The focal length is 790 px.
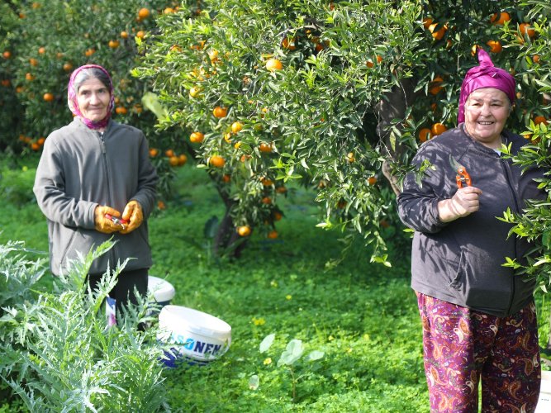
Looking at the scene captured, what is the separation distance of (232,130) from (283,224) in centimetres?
443

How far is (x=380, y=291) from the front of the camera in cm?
580

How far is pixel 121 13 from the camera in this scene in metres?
5.96

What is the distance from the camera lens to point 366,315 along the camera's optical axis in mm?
5268

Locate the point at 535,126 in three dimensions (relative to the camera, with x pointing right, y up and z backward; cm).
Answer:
(88, 27, -267)

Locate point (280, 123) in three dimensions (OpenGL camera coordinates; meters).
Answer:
(0.02, 0.34, -3.21)

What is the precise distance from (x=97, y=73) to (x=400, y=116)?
1.40 meters

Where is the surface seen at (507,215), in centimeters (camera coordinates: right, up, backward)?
(77, -3, -263)

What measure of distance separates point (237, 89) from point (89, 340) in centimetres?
128

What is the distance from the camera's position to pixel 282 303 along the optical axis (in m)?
5.52

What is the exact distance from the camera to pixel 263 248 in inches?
275

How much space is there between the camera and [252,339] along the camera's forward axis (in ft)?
15.4

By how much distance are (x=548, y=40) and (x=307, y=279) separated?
3.62 meters

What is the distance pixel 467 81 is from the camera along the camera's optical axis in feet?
9.33

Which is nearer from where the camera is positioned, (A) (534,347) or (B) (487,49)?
(A) (534,347)

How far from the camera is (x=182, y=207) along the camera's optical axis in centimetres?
876

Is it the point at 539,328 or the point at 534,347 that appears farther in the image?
the point at 539,328

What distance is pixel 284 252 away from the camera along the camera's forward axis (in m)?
6.97

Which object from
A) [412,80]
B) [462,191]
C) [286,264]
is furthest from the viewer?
[286,264]

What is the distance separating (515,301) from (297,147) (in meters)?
1.06

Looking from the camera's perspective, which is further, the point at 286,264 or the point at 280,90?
the point at 286,264

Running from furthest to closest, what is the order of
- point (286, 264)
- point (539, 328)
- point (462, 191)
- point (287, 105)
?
point (286, 264) > point (539, 328) > point (287, 105) > point (462, 191)

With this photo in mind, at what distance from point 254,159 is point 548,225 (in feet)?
4.49
